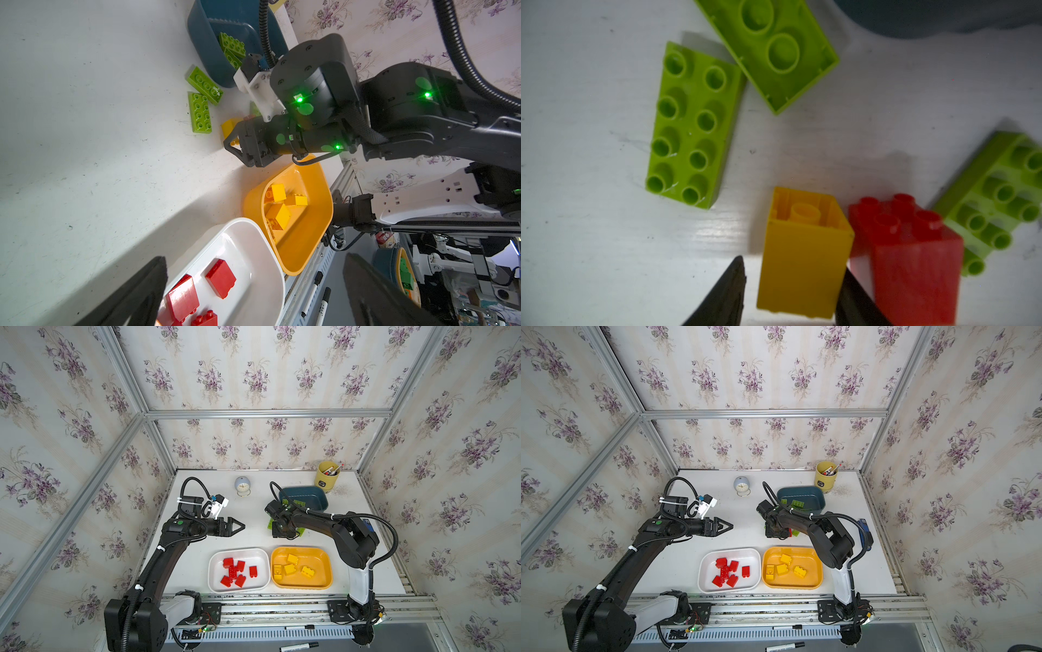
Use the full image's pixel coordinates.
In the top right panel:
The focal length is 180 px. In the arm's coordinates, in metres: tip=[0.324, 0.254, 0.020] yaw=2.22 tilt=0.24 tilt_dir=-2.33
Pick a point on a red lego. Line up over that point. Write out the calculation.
Red lego: at (910, 248)
Spot straight below the gripper: (783, 266)
Gap right in the image ≈ 0.047 m
Gap up in the image ≈ 0.027 m
Image right, in the arm's axes = (cos(yaw), sin(yaw)) = (cos(2.22), sin(2.22)) = (-0.605, 0.797)
Image up, in the arm's axes = (-sin(yaw), cos(yaw)) = (-0.797, -0.605)
Move = gap right * image right + gap up * image up = 0.047 * (-0.605, 0.797) + 0.027 * (-0.797, -0.605) = (-0.050, 0.021) m
Target = tip + move = (0.324, 0.254) + (-0.050, 0.021) = (0.274, 0.275) m
Distance to move = sqrt((-0.050)^2 + 0.021^2) = 0.054 m
Lined up before moving (within 0.02 m)? 0.054 >= 0.02, so no
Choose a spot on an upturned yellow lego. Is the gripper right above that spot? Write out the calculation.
Upturned yellow lego: at (802, 254)
Spot straight below the gripper: (783, 266)
Gap right in the image ≈ 0.008 m
Gap up in the image ≈ 0.025 m
Image right, in the arm's axes = (cos(yaw), sin(yaw)) = (cos(2.22), sin(2.22)) = (-0.605, 0.797)
Image up, in the arm's axes = (-sin(yaw), cos(yaw)) = (-0.797, -0.605)
Move = gap right * image right + gap up * image up = 0.008 * (-0.605, 0.797) + 0.025 * (-0.797, -0.605) = (-0.025, -0.009) m
Target = tip + move = (0.324, 0.254) + (-0.025, -0.009) = (0.299, 0.245) m
Distance to move = sqrt((-0.025)^2 + (-0.009)^2) = 0.027 m
Lined up (within 0.02 m)? 0.027 >= 0.02, so no
